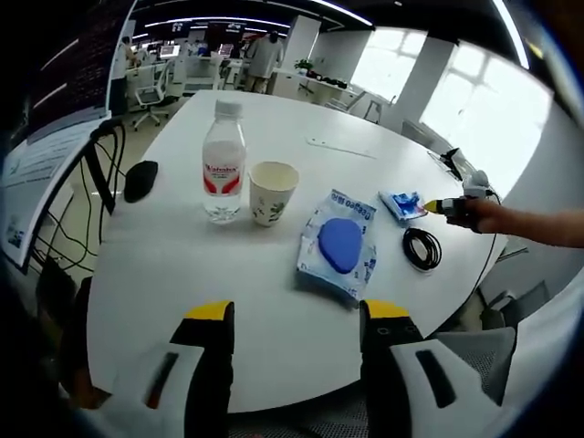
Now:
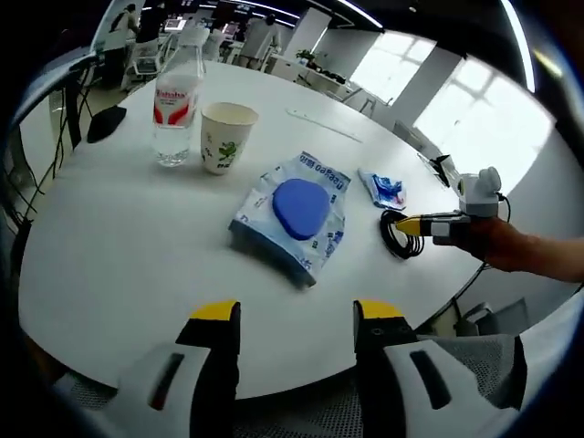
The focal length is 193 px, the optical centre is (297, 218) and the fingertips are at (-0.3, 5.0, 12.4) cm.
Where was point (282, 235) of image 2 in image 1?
[332, 273]
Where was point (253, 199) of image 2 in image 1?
[305, 246]
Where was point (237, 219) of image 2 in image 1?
[299, 269]
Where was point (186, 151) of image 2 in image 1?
[238, 210]
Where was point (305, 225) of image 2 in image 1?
[346, 260]
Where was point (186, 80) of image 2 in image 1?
[233, 152]
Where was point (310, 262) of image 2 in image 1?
[355, 290]
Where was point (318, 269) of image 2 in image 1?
[361, 294]
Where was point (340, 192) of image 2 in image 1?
[369, 222]
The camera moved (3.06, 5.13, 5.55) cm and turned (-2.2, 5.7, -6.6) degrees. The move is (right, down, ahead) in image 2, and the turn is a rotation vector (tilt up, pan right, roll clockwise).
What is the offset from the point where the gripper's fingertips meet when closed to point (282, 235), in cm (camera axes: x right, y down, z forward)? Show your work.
In image 1: (332, 273)
Lens distortion: small
Corrected for the turn = (332, 273) rotated by (2.2, -5.7, 6.6) degrees = (306, 267)
Shift in y = 267 - 235 = 32 px
Pixels from centre = 267 - 218 = 49 px
Depth = (focal length * move down - pixels from centre * move ahead) / shift = (193 * 5.13 - 49 * 5.55) / 32 = (990.09 - 271.95) / 32 = 718.14 / 32 = 22.4 cm
Right of the camera = (x - centre x) * depth / focal length = (282 - 297) * 22.4 / 193 = -1.7 cm
Down from the camera = (y - centre y) * depth / focal length = (235 - 218) * 22.4 / 193 = 2.0 cm
From the fingertips = (right, down, depth) - fingertips = (-1.7, 2.0, 22.4) - (-0.3, 5.0, 12.4) = (-1.4, -3.0, 10.0) cm
Would the fingertips close on that exact spot? no
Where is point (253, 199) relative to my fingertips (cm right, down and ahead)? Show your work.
In image 1: (305, 246)
Lens distortion: small
Corrected for the turn = (305, 246) rotated by (2.2, -5.7, 6.6) degrees = (283, 238)
Shift in y = 238 - 199 = 39 px
Pixels from centre = 238 - 218 = 20 px
Depth = (focal length * move down - pixels from centre * move ahead) / shift = (193 * 5.13 - 20 * 5.55) / 39 = (990.09 - 111) / 39 = 879.09 / 39 = 22.5 cm
Right of the camera ≈ -5.3 cm
Down from the camera ≈ -2.3 cm
From the fingertips = (right, down, depth) - fingertips = (-5.3, -2.3, 22.5) - (-0.3, 5.0, 12.4) = (-5.0, -7.3, 10.1) cm
Would the fingertips close on that exact spot? no
